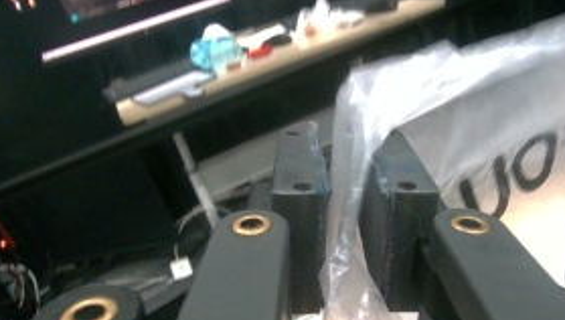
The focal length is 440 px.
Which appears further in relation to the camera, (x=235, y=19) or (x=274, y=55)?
(x=235, y=19)

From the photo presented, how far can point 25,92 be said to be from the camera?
1.576 meters

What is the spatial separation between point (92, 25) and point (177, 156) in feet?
1.572

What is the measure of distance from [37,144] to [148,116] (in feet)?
2.700

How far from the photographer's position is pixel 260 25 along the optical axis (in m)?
1.597

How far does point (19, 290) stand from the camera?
155.7 cm

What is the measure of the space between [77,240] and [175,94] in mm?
945

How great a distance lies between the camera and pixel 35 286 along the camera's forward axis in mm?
1584

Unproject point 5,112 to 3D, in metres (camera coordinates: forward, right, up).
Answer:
(1.594, -0.951, 0.160)

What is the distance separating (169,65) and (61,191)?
25.45 inches

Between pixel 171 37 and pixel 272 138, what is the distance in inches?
20.47

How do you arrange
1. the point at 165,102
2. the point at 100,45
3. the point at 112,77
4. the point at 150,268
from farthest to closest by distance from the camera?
the point at 150,268, the point at 112,77, the point at 100,45, the point at 165,102

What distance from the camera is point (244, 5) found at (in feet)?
5.067

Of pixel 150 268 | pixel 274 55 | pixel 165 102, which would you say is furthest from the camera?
pixel 150 268

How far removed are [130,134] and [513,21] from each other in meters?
1.164

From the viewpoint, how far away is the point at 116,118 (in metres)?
1.168

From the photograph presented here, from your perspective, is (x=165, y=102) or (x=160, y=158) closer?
(x=165, y=102)

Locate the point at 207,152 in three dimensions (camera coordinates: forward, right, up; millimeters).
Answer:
(1662, -274, 24)

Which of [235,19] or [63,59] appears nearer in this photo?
[63,59]

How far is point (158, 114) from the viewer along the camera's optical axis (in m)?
1.037

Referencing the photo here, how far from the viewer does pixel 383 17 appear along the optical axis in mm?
1309

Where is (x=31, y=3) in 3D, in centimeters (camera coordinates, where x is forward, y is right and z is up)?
(126.9, -67.7, 42.3)

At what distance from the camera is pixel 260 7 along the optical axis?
1568mm
